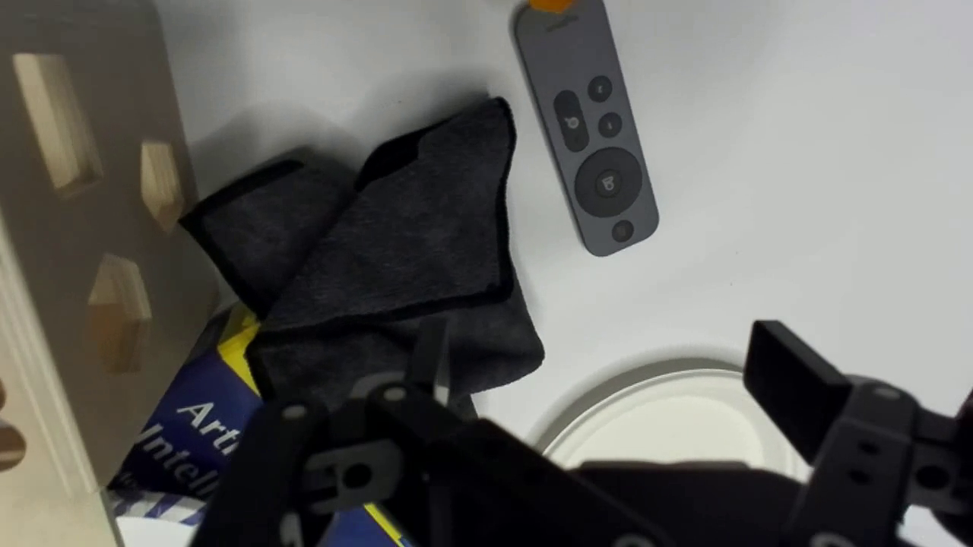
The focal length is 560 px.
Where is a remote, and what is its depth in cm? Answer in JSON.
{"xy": [565, 42], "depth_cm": 27.8}
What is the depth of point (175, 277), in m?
0.237
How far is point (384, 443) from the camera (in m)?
0.110
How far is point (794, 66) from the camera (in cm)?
31.1
